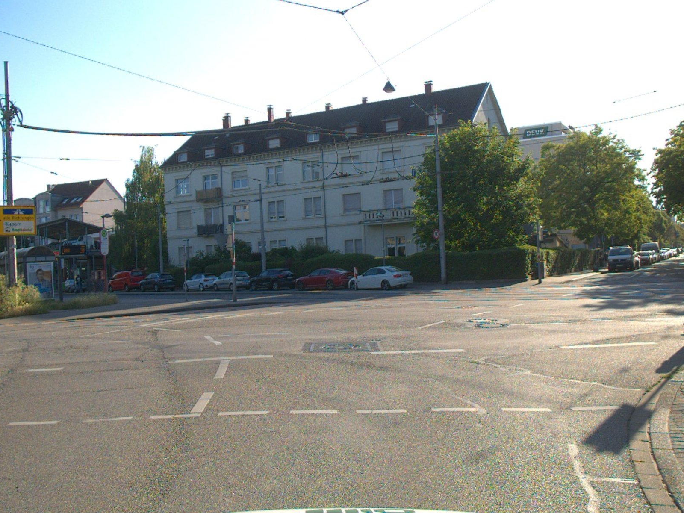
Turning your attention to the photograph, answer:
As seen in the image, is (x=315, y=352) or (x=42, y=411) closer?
(x=42, y=411)

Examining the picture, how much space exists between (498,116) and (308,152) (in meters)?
20.2

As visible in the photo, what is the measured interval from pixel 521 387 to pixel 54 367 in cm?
708

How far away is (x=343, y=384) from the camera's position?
8.37m

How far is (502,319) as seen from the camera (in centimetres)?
1531

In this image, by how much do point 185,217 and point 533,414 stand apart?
73.7 metres

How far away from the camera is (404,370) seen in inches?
368

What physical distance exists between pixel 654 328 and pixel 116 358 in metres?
9.81

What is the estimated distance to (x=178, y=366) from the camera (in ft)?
33.2

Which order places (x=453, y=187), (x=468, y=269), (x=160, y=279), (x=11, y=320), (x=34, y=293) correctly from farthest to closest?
(x=160, y=279) > (x=453, y=187) > (x=468, y=269) > (x=34, y=293) > (x=11, y=320)

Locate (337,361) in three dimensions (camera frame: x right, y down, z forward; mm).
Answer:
(-60, 1471, 10152)

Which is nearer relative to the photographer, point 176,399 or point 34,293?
point 176,399

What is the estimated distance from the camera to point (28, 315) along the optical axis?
1145 inches

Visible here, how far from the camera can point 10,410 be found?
7.54m

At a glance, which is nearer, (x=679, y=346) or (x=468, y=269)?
(x=679, y=346)

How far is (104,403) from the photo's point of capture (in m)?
7.67

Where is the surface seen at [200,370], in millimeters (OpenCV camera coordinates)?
(-1998, 1528, 9716)

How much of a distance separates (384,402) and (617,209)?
7241cm

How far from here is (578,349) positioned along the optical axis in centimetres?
1080

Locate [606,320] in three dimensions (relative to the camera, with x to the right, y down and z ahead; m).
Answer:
(5.66, 1.30, 14.95)

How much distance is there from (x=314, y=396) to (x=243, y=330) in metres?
7.57

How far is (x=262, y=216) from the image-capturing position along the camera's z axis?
72.9 m

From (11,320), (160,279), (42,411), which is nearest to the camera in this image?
(42,411)
